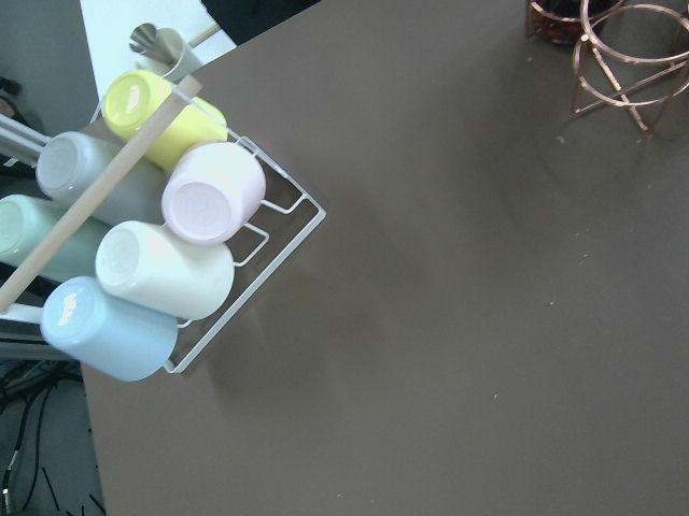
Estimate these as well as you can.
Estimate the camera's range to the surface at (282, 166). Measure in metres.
0.53
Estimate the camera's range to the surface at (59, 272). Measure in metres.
0.44
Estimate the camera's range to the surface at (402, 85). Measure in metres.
0.50
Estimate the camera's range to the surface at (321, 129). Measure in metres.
0.52
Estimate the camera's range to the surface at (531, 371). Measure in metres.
0.41
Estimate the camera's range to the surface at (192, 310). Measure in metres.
0.40
